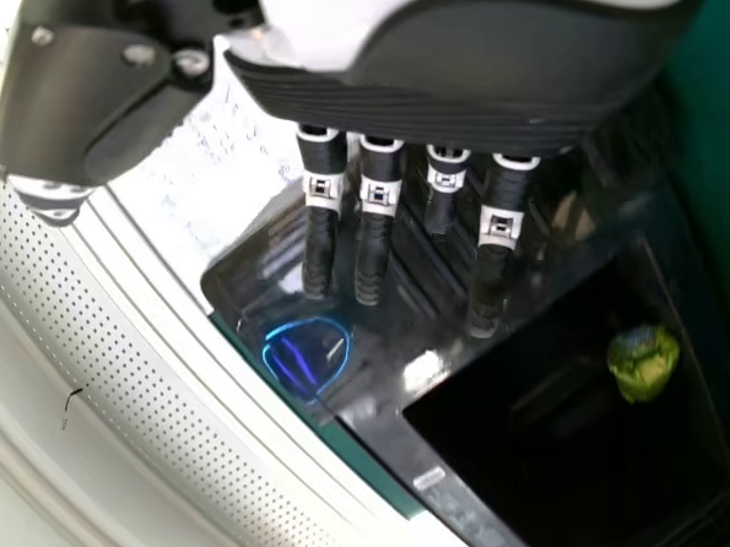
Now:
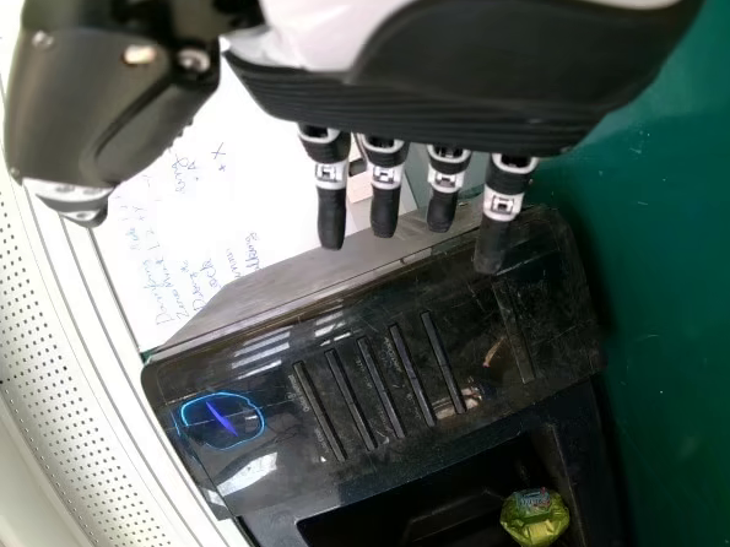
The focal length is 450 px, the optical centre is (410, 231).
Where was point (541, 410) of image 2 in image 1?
[628, 225]
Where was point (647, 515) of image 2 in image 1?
out of view
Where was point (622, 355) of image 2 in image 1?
[693, 147]
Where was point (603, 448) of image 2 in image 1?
[698, 258]
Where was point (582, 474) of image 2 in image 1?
[685, 290]
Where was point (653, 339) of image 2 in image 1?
[720, 115]
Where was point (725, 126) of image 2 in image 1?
out of view
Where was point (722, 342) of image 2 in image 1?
out of view
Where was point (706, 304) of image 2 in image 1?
out of view
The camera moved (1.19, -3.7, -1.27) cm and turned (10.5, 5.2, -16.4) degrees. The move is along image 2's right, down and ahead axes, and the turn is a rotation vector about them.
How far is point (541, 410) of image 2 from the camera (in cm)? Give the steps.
Same point in image 1: (628, 225)
Lens distortion: too large to triangulate
Depth ≈ 25.2 cm
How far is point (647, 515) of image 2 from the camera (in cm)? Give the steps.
Same point in image 1: out of view, so can't triangulate
Depth ≈ 25.4 cm
